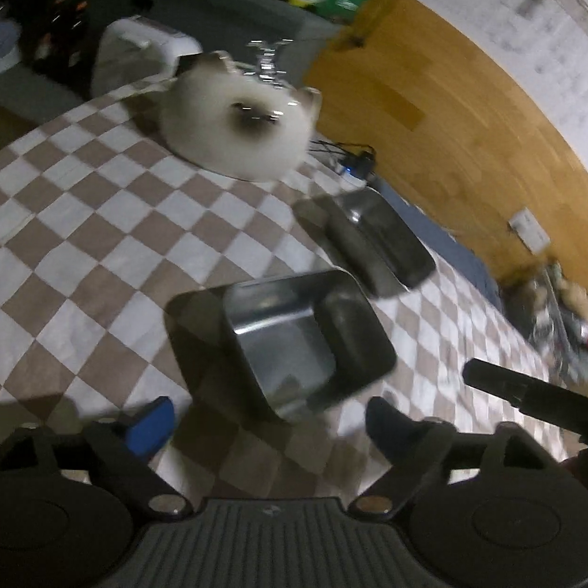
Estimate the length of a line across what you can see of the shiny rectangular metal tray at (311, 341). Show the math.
Physical size ≈ 11.0 cm
Edges: (283, 276), (338, 402)
Apparent size = √((338 − 283)² + (402 − 276)²) = 137 px
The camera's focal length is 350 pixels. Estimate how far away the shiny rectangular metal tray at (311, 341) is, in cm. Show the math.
Depth = focal length × physical size / apparent size = 350 × 11.0 / 137 = 28.1 cm
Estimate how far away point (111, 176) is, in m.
0.294
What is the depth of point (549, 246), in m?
0.923
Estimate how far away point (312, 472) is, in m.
0.253
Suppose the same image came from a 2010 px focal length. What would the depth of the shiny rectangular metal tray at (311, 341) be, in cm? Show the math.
Depth = focal length × physical size / apparent size = 2010 × 11.0 / 137 = 161.4 cm
